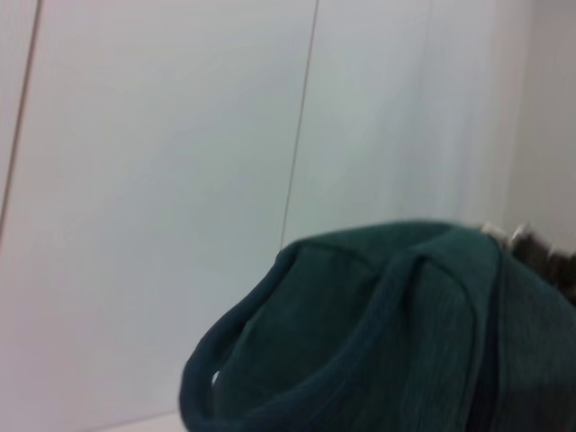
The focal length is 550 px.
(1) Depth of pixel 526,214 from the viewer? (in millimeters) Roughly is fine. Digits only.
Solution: 1576
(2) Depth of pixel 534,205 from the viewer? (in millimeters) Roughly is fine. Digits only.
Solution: 1566
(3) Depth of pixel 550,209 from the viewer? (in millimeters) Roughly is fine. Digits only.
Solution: 1544
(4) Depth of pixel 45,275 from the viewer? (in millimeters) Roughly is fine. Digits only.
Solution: 472
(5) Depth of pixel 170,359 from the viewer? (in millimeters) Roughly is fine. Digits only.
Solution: 598
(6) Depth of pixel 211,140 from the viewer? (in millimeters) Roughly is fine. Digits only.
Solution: 613
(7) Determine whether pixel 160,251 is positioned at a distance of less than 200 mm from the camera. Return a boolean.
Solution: false
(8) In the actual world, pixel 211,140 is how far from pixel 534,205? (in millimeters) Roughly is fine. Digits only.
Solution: 1241
